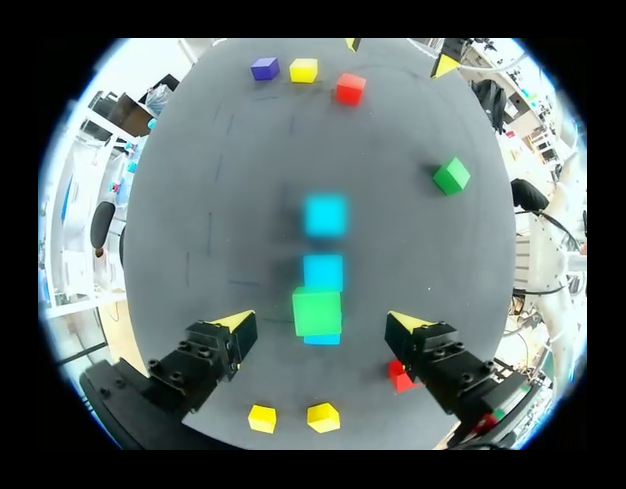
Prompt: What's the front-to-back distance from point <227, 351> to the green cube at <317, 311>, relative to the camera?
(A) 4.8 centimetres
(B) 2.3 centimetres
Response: (A)

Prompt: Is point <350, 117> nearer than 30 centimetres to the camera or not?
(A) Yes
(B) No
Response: (A)

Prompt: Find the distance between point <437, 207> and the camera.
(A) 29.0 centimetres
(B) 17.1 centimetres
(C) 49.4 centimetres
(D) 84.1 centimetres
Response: (B)

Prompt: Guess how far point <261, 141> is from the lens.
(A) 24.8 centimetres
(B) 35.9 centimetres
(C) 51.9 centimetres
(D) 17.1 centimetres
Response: (D)

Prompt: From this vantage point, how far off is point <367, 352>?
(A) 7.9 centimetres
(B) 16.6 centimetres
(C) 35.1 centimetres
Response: (B)

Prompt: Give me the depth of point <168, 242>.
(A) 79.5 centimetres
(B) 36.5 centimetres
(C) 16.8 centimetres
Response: (C)

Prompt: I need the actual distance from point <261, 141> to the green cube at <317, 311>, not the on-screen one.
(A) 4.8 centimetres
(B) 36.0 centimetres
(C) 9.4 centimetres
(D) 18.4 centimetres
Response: (D)

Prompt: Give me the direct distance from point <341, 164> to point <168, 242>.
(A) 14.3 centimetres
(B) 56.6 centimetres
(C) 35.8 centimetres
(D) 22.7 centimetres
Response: (D)

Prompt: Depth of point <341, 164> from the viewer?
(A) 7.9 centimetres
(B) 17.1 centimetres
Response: (B)

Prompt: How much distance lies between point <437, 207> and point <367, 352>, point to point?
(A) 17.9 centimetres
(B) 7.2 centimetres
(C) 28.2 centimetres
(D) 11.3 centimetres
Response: (A)

